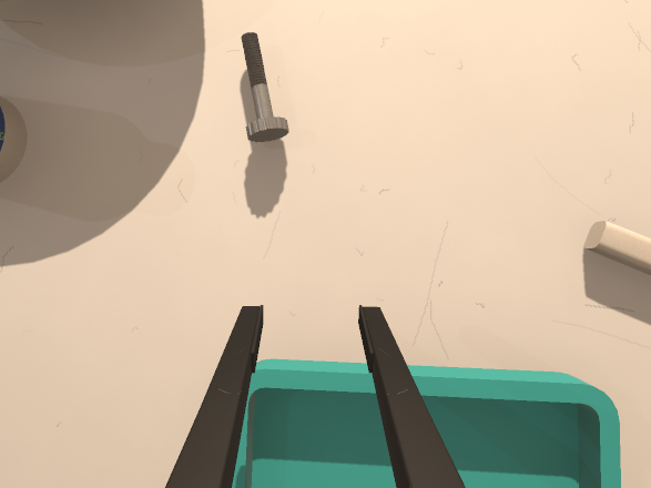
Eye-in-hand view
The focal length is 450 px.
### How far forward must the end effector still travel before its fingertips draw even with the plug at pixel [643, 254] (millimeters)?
32 millimetres

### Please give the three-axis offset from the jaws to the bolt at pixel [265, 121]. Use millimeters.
left 19 millimetres, up 62 millimetres and forward 58 millimetres

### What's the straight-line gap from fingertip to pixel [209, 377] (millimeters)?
77 millimetres

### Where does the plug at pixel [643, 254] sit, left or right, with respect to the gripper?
right

